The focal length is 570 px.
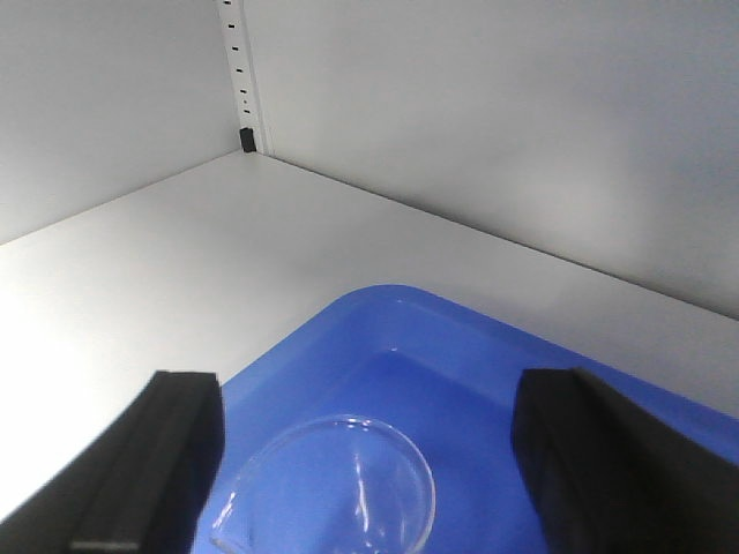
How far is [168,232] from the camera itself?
1.516 ft

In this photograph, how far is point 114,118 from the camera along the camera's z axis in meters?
0.491

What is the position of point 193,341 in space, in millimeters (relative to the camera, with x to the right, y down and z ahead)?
(-106, 51, 350)

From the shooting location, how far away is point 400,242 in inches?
16.82

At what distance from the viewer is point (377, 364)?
0.321 m

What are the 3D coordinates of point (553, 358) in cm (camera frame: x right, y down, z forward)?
(8.9, 4.9, 27.5)

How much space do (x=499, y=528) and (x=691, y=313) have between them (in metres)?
0.195

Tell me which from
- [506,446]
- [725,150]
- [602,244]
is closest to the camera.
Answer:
[506,446]

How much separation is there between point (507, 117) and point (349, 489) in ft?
0.856

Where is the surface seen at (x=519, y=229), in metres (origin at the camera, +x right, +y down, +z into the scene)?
(0.111, -0.021, 0.422)

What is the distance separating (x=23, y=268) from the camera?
1.411ft

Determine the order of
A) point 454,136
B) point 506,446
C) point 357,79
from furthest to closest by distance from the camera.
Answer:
1. point 357,79
2. point 454,136
3. point 506,446

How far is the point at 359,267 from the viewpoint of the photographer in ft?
1.326

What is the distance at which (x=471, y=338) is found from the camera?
297mm

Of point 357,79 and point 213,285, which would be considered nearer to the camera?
point 213,285

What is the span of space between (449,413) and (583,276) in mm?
152

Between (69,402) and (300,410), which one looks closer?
(300,410)

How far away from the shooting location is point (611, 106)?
0.342 metres

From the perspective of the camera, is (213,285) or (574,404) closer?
(574,404)

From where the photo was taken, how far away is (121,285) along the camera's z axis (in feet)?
1.323

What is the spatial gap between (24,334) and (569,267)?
35.8cm

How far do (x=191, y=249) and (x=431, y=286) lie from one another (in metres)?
0.187

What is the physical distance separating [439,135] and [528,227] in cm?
9.6
